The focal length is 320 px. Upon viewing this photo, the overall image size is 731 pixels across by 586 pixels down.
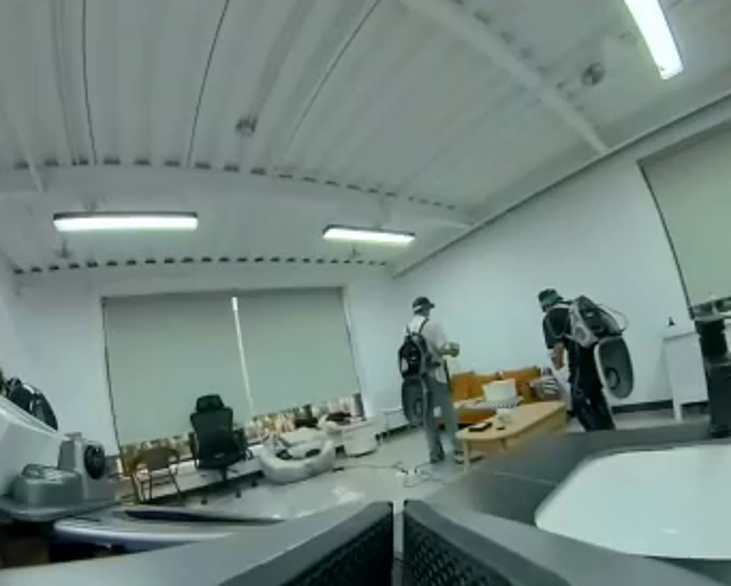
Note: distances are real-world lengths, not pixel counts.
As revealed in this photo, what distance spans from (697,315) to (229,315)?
5465 millimetres

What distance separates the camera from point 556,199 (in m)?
3.39

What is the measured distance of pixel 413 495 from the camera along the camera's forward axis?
2185 millimetres

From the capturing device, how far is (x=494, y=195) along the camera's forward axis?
382.6 centimetres

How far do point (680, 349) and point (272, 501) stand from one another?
12.745 ft

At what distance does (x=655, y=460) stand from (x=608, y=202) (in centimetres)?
360.4

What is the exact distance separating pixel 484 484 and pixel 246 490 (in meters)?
3.54

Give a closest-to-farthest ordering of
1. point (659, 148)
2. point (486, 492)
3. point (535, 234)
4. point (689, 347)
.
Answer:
point (486, 492)
point (689, 347)
point (659, 148)
point (535, 234)

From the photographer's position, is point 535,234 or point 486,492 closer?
point 486,492

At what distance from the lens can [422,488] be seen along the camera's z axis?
2.26 m

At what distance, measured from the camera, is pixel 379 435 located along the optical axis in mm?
4498

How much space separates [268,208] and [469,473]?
3.30 m

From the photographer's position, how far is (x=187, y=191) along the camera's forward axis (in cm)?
245.7

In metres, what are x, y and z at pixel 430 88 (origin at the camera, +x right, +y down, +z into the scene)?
(0.440, -1.497, 2.170)

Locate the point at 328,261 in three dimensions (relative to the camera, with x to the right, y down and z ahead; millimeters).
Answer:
(-581, -485, 5044)

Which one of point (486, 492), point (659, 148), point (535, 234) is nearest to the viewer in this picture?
point (486, 492)

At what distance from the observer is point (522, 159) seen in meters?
3.13

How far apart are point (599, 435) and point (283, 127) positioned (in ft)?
8.52

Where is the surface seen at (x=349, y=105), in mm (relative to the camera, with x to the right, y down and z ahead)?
(-132, -1356, 2233)

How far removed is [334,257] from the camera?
493.7cm

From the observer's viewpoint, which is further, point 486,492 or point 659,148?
point 659,148

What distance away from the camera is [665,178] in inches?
96.57
